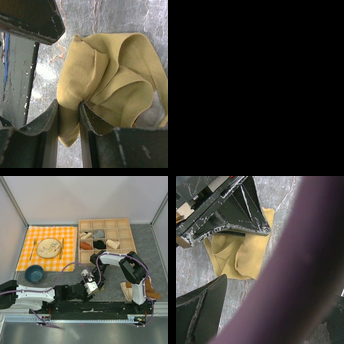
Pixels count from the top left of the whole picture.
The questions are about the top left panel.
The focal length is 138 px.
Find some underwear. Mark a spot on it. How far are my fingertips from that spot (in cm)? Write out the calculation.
Where the fingertips would meet: at (70, 103), depth ~ 14.9 cm
Underwear: at (111, 87), depth ~ 12.0 cm
Forward = object depth - fingertip depth = 12.0 - 14.9 = -2.9 cm
Right of the fingertips ~ 3.6 cm
Down from the fingertips ~ -1.8 cm
Total distance = sqrt(forward**2 + right**2 + down**2) = sqrt((-2.9)**2 + 3.6**2 + (-1.8)**2) = 5.0 cm
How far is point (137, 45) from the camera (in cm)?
10.9
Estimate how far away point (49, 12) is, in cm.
6.0
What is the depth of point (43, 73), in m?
0.186
